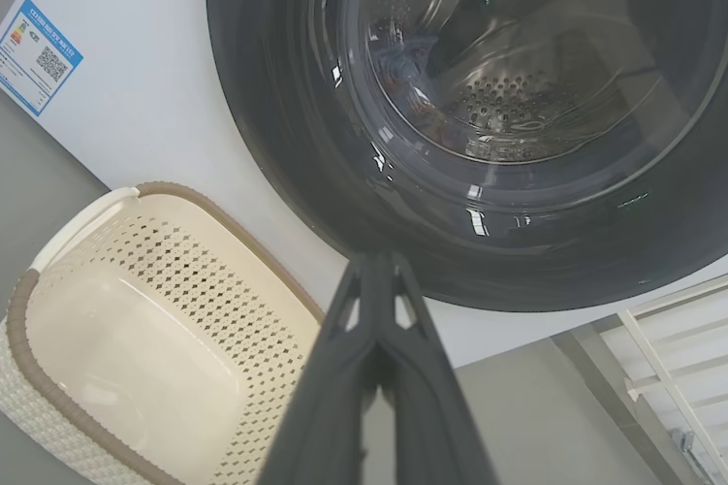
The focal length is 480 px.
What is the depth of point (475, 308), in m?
0.483
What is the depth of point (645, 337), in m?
1.666
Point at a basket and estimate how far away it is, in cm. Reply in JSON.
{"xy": [151, 342], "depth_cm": 51.4}
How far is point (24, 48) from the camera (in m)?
0.436
